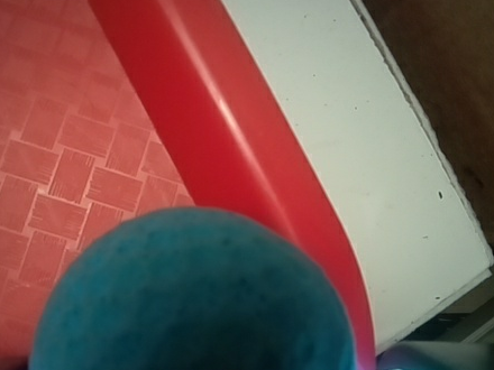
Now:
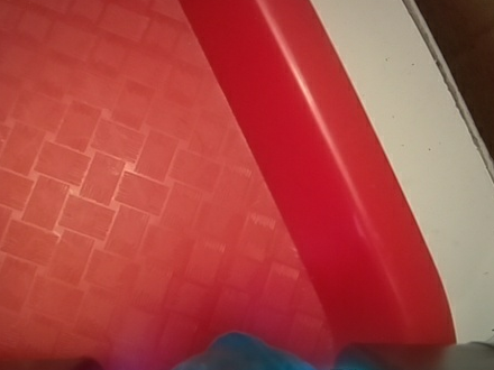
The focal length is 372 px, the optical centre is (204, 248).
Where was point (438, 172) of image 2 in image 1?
[366, 131]
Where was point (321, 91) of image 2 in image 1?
[198, 37]
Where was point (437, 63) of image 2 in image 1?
[361, 17]
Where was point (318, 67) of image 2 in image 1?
[194, 12]
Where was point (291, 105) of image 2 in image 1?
[170, 56]
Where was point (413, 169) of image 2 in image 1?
[337, 130]
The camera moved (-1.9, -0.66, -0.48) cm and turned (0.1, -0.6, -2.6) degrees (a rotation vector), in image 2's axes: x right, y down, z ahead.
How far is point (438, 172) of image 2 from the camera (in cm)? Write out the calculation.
Same point in image 1: (366, 131)
Lens distortion: too large to triangulate
Depth ≈ 9.2 cm
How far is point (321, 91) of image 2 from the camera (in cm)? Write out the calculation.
Same point in image 1: (198, 37)
Lens distortion: too large to triangulate
Depth ≈ 6.3 cm
